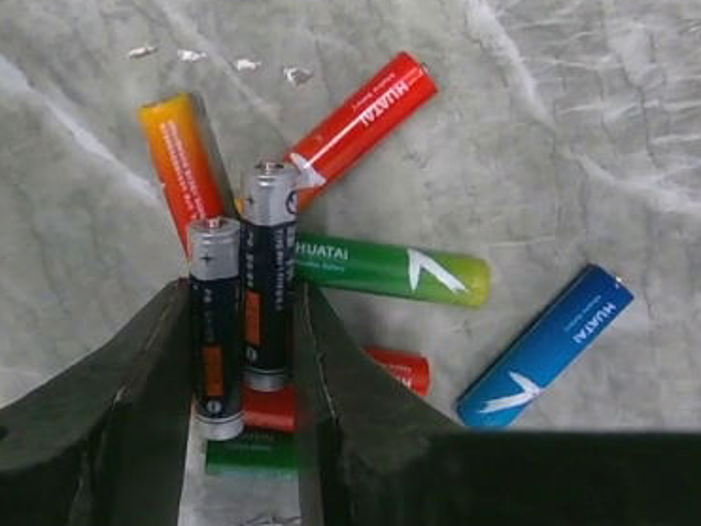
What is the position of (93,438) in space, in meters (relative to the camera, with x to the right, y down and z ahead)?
(-0.026, 0.017, 0.073)

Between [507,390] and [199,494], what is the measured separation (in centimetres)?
7.3

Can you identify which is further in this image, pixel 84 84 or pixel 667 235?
pixel 667 235

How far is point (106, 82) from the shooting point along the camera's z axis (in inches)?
5.34

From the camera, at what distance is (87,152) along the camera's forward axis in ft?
0.459

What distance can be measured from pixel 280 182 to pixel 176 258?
3.4 centimetres

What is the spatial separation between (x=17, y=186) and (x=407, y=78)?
0.079m

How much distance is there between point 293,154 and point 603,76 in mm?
62

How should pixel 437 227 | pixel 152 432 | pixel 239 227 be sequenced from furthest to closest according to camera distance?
pixel 437 227 > pixel 239 227 > pixel 152 432

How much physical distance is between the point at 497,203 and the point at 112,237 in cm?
7.8

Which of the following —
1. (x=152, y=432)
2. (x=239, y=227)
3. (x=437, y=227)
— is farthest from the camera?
(x=437, y=227)

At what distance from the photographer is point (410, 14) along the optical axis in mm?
138

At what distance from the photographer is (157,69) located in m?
0.136

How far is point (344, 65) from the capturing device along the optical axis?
0.459 ft

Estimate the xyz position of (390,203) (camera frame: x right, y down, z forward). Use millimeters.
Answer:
(8, -12, 151)

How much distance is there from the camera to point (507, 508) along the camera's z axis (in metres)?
0.033

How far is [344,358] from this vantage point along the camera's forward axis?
0.340ft

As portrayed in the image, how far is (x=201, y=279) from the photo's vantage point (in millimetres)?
132

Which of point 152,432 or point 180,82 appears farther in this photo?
point 180,82

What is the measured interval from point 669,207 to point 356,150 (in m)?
0.068

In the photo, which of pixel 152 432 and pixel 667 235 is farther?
pixel 667 235

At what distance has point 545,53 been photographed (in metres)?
0.144

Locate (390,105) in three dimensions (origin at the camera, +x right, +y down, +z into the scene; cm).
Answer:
(0.7, -2.9, 13.6)
